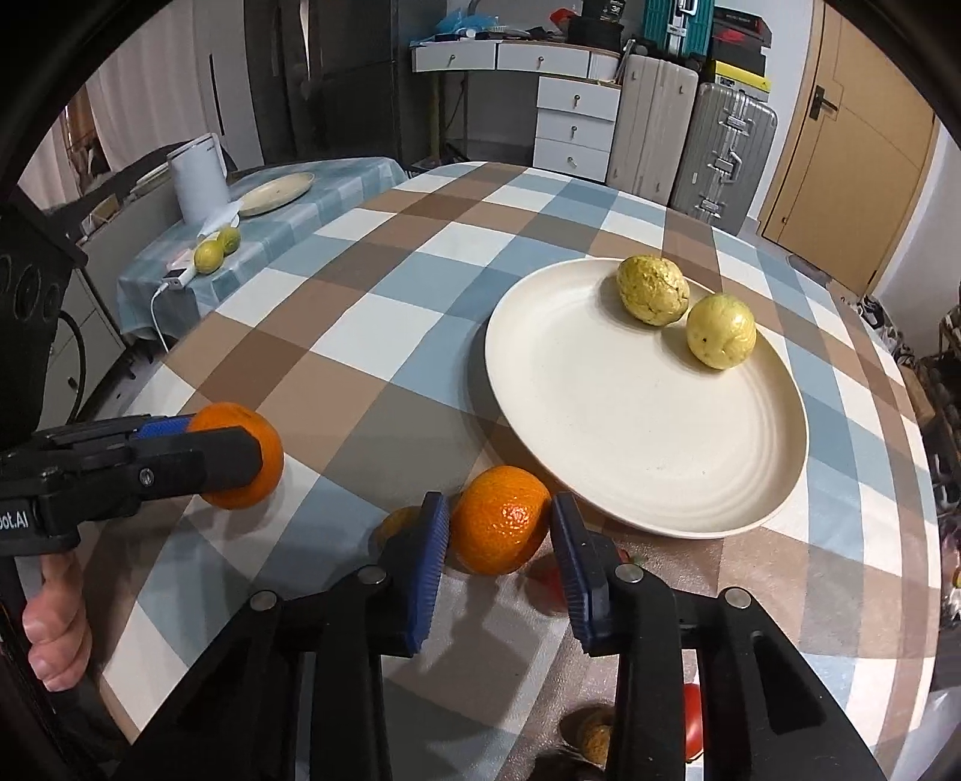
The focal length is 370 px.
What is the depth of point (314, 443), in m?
0.174
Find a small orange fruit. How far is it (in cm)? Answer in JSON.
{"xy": [498, 521], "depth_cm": 11.6}
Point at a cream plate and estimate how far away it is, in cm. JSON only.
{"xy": [676, 446], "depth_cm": 17.9}
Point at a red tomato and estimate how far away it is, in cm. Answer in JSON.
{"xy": [692, 692], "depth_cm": 9.6}
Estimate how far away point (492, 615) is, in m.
0.133
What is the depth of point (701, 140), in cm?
99.8
